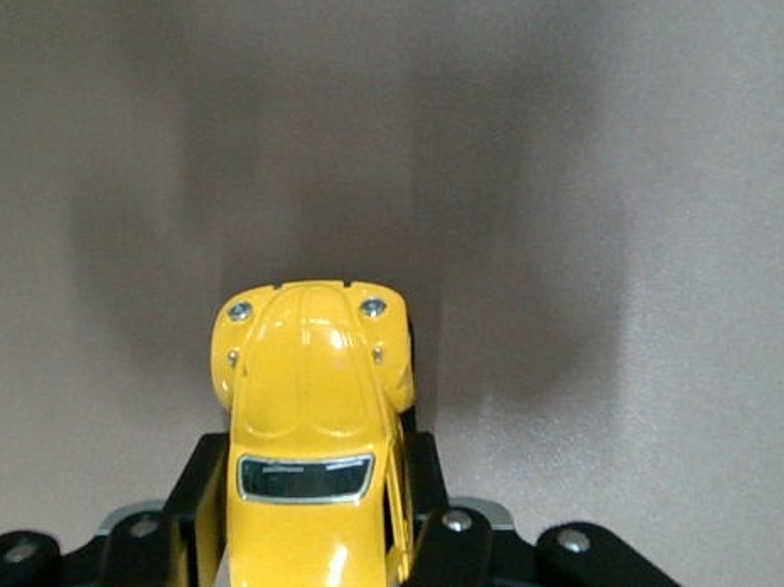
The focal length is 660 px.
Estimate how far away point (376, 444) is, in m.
0.134
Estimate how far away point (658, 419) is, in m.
0.154
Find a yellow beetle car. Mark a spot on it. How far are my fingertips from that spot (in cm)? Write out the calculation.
Where the fingertips would meet: at (318, 462), depth ≈ 16.4 cm
Yellow beetle car: at (311, 356), depth ≈ 13.9 cm
Forward = object depth − fingertip depth = 13.9 − 16.4 = -2.5 cm
Right of the fingertips ≈ 0.0 cm
Down from the fingertips ≈ -3.2 cm
Total distance = √(forward² + right² + down²) = √((-2.5)² + 0.0² + (-3.2)²) = 4.1 cm
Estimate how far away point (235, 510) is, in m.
0.130
